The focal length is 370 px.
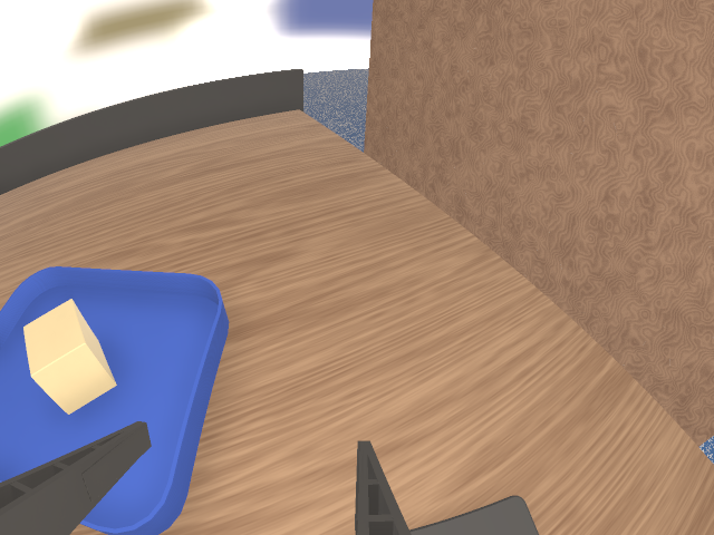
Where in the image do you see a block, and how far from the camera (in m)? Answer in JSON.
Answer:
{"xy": [67, 358], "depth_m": 0.236}

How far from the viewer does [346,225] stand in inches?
19.87

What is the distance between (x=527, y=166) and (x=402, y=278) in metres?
0.383

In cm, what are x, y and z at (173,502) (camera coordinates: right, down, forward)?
(-13.2, 17.0, 20.6)

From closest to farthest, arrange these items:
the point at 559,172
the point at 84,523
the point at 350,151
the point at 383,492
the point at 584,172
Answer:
1. the point at 383,492
2. the point at 84,523
3. the point at 584,172
4. the point at 559,172
5. the point at 350,151

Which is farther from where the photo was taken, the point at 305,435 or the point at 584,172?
the point at 584,172

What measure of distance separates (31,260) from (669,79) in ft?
3.181

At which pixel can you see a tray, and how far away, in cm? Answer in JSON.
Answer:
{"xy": [145, 371], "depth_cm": 30.6}

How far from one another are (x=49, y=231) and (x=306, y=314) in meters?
0.492

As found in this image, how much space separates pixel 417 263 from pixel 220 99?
0.655 m

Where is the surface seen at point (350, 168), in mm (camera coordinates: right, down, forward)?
(-11, -175, 640)

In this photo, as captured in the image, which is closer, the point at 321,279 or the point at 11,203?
the point at 321,279

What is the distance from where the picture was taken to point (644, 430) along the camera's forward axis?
27.0 centimetres

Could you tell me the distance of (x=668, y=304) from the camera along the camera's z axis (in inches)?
17.07

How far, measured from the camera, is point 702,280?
373 mm

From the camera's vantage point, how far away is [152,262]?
1.408 feet

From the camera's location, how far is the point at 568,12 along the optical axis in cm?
42.0

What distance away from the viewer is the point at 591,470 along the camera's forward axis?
0.247 metres

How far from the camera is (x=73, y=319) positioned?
26.2 centimetres
